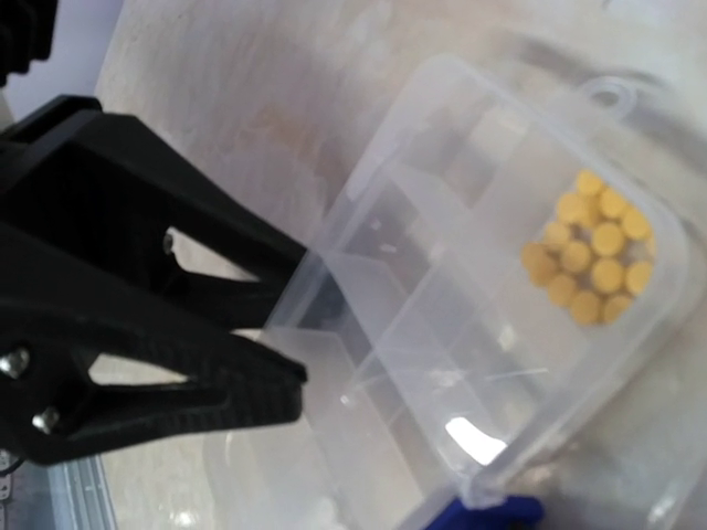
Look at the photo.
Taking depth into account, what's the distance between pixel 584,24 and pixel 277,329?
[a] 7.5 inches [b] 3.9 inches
b
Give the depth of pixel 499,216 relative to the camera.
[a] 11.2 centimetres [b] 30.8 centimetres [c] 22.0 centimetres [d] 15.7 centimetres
a
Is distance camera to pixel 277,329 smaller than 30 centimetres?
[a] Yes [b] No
a
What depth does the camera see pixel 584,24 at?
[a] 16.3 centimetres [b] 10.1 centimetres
b
